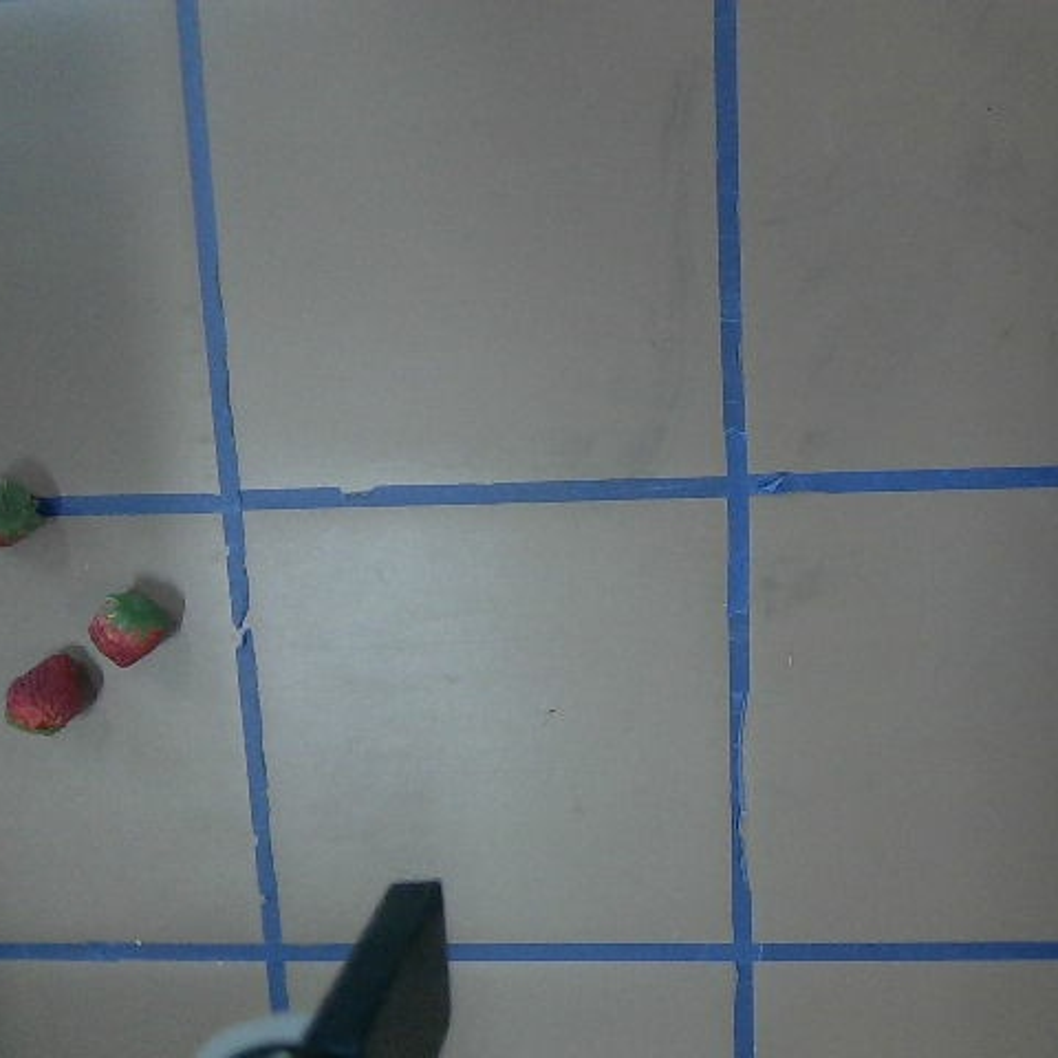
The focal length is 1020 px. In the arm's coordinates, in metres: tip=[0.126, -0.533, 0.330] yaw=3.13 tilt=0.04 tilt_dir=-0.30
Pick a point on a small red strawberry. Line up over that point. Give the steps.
Small red strawberry: at (128, 627)
Going straight down, the gripper lands at: (735, 590)
Gap right in the image ≈ -0.284 m
Gap up in the image ≈ -0.010 m
Image right, in the arm's axes = (cos(yaw), sin(yaw)) = (cos(3.13), sin(3.13)) = (-1.000, 0.012)
Image up, in the arm's axes = (-sin(yaw), cos(yaw)) = (-0.012, -1.000)
Move = gap right × image right + gap up × image up = -0.284 × (-1.000, 0.012) + (-0.010) × (-0.012, -1.000) = (0.284, 0.007) m
Goal = tip + move = (0.126, -0.533) + (0.284, 0.007) = (0.410, -0.526) m
Length of the move = √(0.284² + 0.007²) = 0.284 m
Already lined up (within 0.02 m)? 0.284 ≥ 0.02, so no
